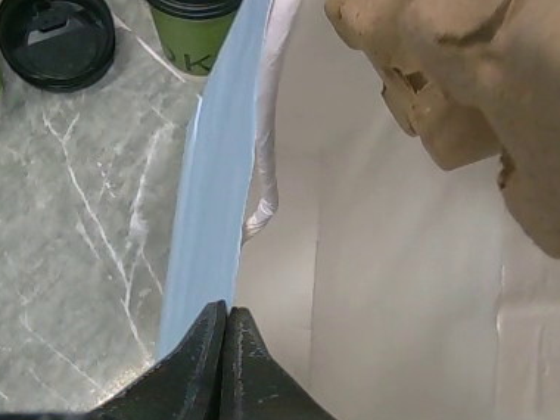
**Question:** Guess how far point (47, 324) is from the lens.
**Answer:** 41.6 centimetres

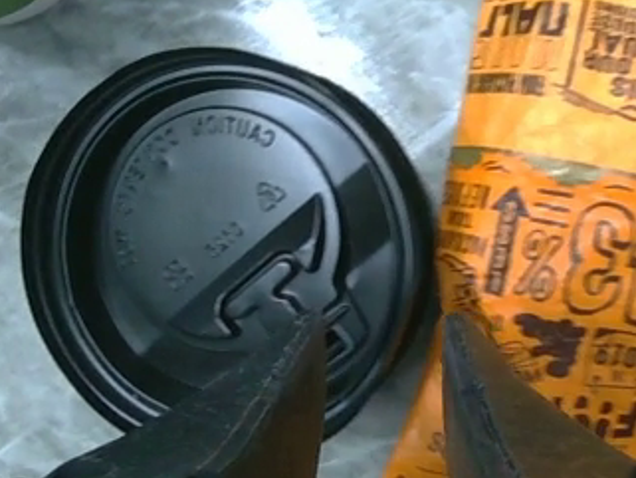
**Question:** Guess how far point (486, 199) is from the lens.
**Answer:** 17.5 centimetres

